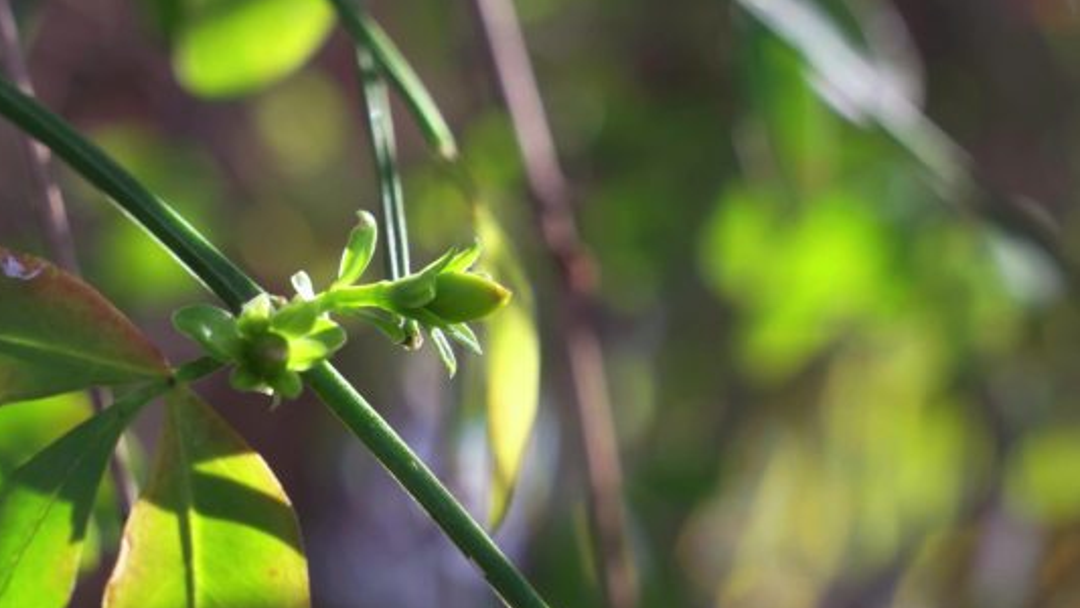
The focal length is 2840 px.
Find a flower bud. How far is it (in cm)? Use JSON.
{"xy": [467, 296], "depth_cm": 25.3}
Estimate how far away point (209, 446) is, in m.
0.260
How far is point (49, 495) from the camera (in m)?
0.259
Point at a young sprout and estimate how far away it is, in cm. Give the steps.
Location: (317, 329)
Edges: (195, 341), (499, 284)
Span in pixels = sqrt((499 - 195)^2 + (341 - 284)^2) = 309 px
True span ≈ 2.8 cm
Depth = focal length * true span / span in pixels = 2840 * 2.8 / 309 = 25.7 cm
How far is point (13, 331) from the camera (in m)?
0.257
